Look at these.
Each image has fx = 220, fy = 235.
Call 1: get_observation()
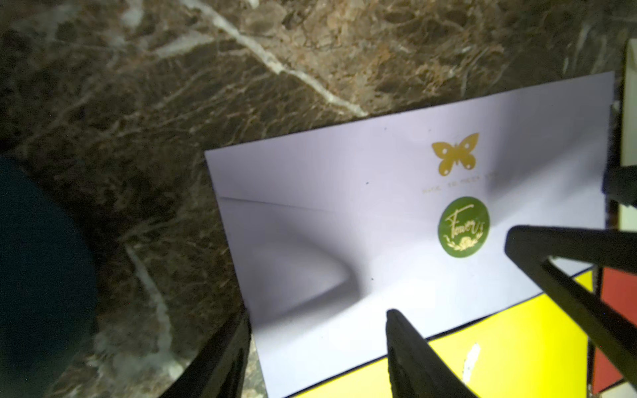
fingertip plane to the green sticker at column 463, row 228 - 3 cm
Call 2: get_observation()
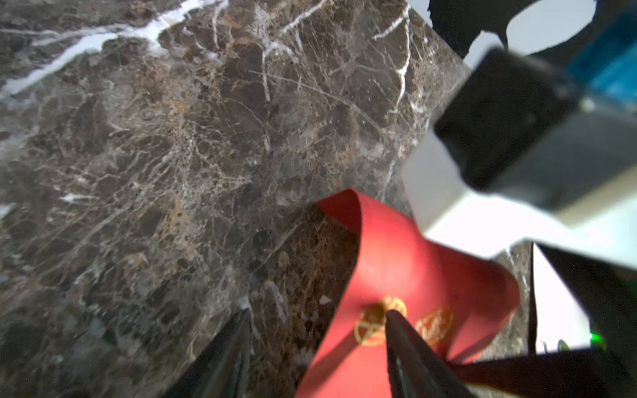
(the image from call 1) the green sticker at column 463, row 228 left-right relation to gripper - Right
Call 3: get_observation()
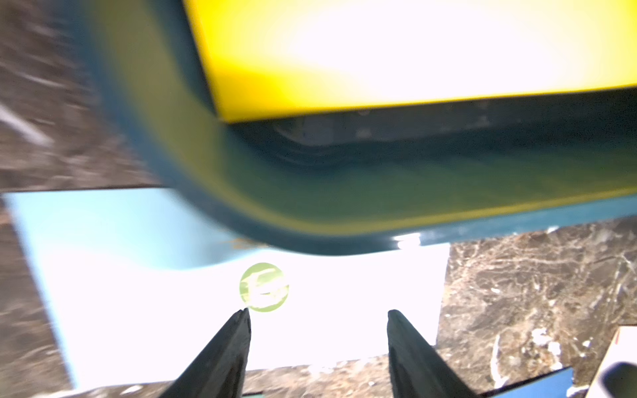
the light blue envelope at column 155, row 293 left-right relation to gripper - Left
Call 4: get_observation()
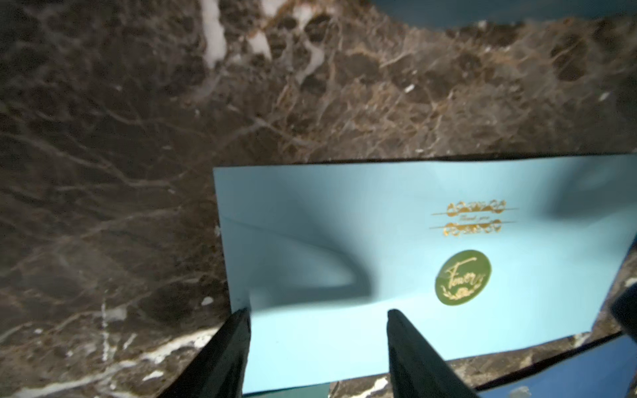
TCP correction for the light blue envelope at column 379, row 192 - Right by 3 cm, up by 5 cm
